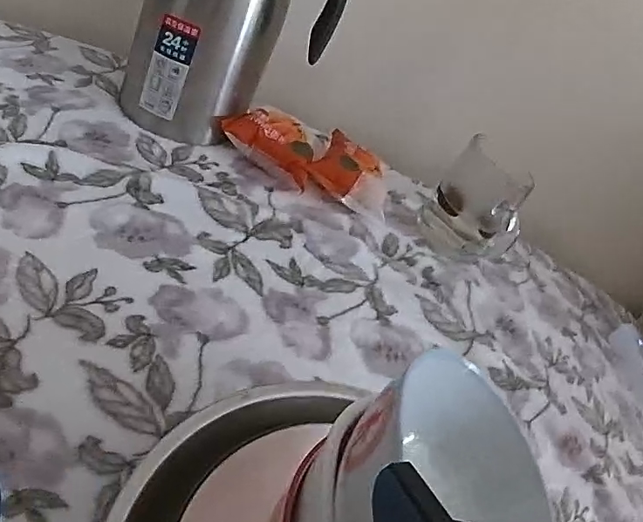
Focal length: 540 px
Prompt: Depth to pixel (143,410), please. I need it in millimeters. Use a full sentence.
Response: The distance between the lens and pixel (143,410) is 285mm.

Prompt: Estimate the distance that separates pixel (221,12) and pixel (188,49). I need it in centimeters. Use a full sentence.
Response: The 3D distance between pixel (221,12) and pixel (188,49) comes to 4.3cm.

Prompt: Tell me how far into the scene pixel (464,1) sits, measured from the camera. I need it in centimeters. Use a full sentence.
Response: Relative to the camera, pixel (464,1) sits at a depth of 54.6cm.

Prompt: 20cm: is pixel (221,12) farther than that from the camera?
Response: yes

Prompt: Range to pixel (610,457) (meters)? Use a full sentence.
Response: From the lens, pixel (610,457) is about 0.480m away.

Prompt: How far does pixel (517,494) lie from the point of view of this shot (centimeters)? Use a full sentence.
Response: Along the camera's viewing axis, pixel (517,494) is 20.0cm out.

